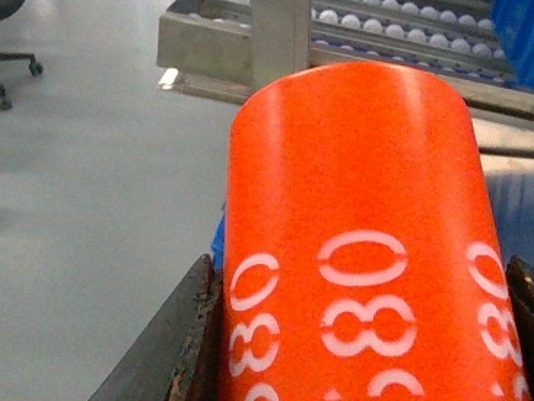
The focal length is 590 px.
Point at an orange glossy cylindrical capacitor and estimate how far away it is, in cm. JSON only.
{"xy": [374, 368], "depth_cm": 7.1}
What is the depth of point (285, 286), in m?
0.079
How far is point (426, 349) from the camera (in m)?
0.072
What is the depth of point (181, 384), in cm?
6.9
